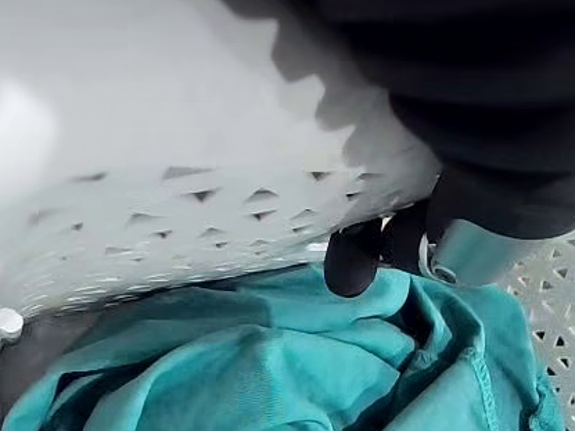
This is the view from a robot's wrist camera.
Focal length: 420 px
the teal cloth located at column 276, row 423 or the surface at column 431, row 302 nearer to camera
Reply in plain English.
The teal cloth located at column 276, row 423 sits closer.
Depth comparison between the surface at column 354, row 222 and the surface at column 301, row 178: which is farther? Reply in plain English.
The surface at column 354, row 222 lies farther out.
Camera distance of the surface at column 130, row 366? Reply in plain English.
That's 13.9 cm.
